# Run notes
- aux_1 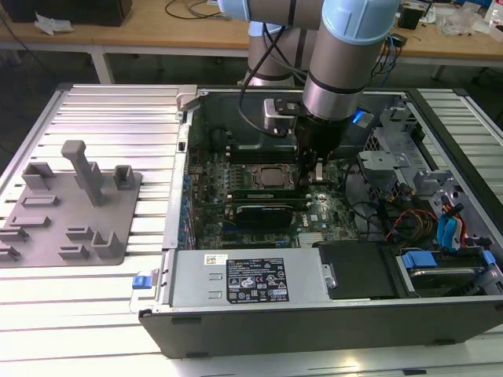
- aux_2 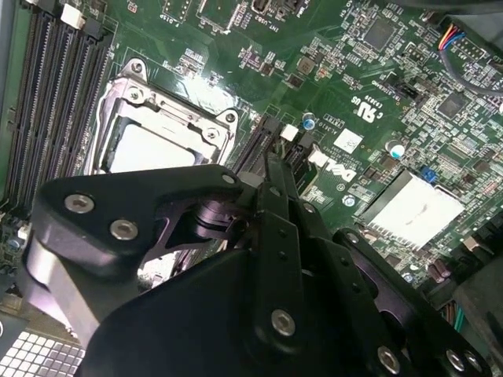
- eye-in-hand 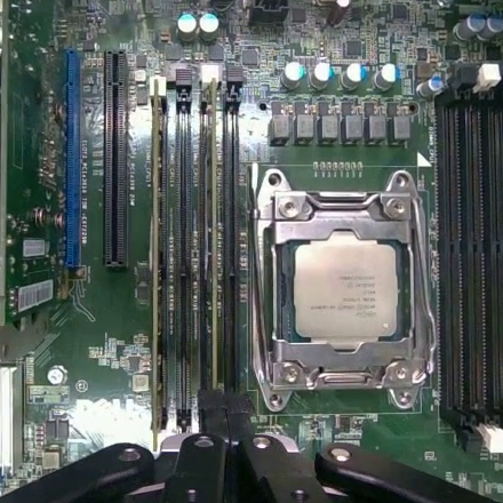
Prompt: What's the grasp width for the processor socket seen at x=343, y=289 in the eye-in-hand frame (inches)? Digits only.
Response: 1.7

